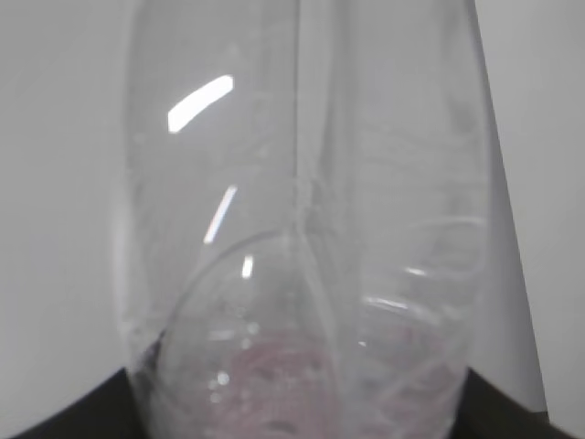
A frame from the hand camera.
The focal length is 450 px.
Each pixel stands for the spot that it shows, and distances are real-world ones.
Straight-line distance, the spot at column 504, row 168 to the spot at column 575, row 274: 0.100 metres.
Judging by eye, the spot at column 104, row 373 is 0.305 metres from the camera.
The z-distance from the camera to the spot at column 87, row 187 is 0.335 metres.
